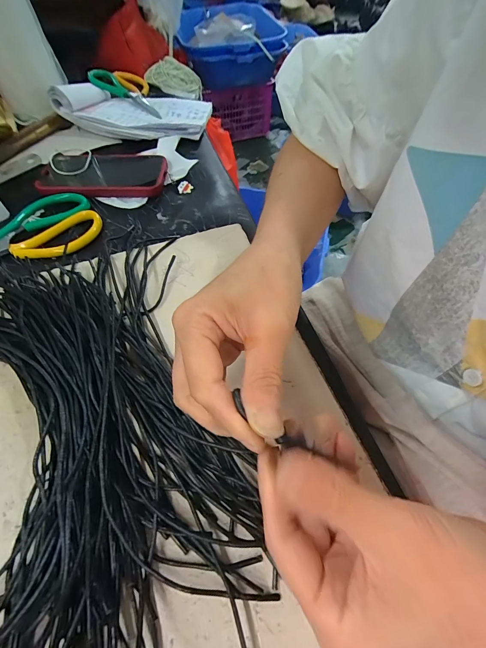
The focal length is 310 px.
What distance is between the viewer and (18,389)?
244 mm

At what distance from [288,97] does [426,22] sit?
0.361ft

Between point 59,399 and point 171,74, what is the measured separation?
662 mm

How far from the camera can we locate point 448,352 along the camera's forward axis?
0.236 meters

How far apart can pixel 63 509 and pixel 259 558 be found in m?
0.121

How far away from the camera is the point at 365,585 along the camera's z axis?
0.388 ft

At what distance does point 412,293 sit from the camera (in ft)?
0.787

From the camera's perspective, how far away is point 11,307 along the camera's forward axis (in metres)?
0.265

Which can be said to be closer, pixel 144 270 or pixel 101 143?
pixel 144 270

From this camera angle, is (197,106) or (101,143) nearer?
(101,143)

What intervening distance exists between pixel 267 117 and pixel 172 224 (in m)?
2.214

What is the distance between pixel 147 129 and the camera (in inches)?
19.02

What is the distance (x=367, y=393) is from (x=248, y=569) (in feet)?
0.711

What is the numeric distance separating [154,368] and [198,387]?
0.108 meters

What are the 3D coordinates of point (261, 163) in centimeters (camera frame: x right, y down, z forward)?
(11.5, -98.7, 188.9)

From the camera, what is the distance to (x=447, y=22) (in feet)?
0.600

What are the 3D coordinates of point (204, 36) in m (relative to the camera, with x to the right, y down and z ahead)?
(-0.192, -1.438, 1.537)

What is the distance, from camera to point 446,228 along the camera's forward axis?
212 mm

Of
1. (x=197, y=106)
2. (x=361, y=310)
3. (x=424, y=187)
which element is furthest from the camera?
(x=197, y=106)

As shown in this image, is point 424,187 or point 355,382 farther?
point 355,382

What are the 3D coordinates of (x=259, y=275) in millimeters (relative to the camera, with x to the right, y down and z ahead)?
(9, -27, 169)

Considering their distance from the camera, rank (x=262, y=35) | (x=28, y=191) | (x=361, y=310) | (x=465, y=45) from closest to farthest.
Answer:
(x=465, y=45), (x=361, y=310), (x=28, y=191), (x=262, y=35)

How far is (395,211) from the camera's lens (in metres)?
0.233
